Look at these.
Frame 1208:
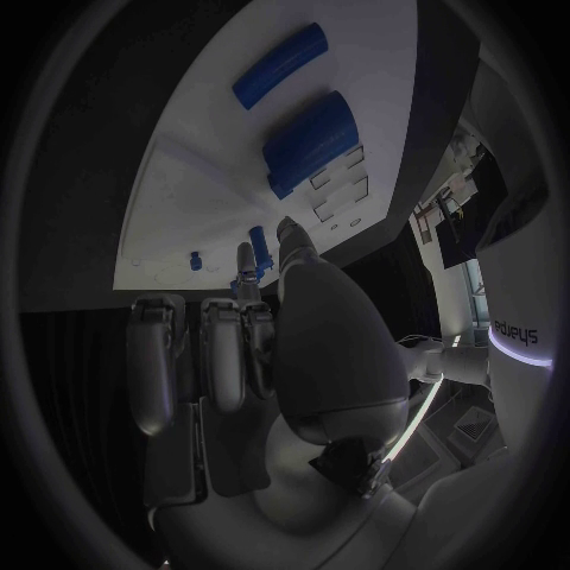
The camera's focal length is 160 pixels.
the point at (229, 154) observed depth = 9.9 centimeters
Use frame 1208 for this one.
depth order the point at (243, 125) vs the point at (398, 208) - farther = The point at (398, 208)
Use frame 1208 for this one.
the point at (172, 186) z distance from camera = 8.6 centimeters
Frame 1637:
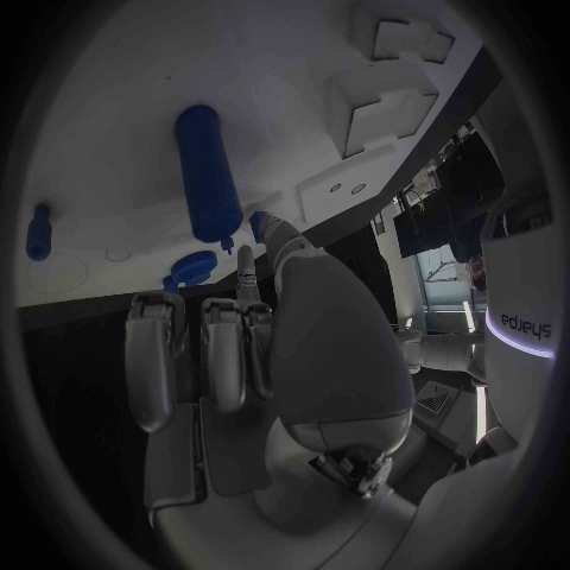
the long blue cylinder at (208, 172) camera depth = 3.9 centimeters
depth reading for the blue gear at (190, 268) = 16.7 centimeters
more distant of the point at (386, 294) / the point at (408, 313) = The point at (408, 313)
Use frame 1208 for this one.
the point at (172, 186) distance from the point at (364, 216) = 30.1 centimeters
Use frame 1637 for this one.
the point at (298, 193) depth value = 15.2 centimeters
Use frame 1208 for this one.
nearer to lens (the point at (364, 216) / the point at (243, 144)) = The point at (243, 144)
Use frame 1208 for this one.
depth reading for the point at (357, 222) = 27.5 centimeters
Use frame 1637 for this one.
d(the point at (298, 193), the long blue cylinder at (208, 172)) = 13.0 centimeters
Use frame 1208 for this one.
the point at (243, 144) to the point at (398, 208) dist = 37.3 centimeters
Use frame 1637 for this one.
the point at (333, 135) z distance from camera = 8.6 centimeters
